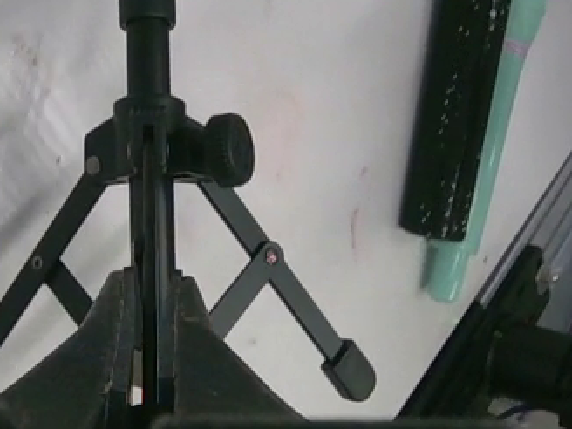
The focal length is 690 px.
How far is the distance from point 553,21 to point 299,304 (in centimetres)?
45.0

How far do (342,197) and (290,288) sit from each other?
178mm

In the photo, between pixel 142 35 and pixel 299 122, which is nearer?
pixel 142 35

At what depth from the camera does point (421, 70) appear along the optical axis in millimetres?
447

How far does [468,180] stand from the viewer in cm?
44.3

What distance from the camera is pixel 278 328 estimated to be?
0.381 metres

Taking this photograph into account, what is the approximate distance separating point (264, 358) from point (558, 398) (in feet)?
0.854

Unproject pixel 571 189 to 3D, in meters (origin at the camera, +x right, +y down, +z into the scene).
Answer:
(0.262, -0.024, 0.676)

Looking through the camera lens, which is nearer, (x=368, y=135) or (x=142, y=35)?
(x=142, y=35)

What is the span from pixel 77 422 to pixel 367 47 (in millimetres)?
356

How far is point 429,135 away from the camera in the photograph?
43.8 centimetres

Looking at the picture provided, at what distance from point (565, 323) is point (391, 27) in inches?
17.06

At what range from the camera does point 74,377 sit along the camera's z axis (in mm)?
86

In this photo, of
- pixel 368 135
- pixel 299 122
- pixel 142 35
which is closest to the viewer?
pixel 142 35

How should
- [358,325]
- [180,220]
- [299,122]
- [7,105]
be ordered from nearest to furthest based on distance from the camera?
1. [7,105]
2. [180,220]
3. [299,122]
4. [358,325]

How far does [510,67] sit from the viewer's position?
459 millimetres

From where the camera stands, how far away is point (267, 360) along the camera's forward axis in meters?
0.379

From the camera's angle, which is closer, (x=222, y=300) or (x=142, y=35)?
(x=142, y=35)

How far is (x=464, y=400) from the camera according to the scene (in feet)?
1.795

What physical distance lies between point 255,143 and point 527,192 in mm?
341

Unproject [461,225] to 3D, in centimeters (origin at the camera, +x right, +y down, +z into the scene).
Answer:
(10.8, 0.7, 44.9)

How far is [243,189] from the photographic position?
0.341m

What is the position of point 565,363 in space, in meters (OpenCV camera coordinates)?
(0.203, 0.109, 0.534)
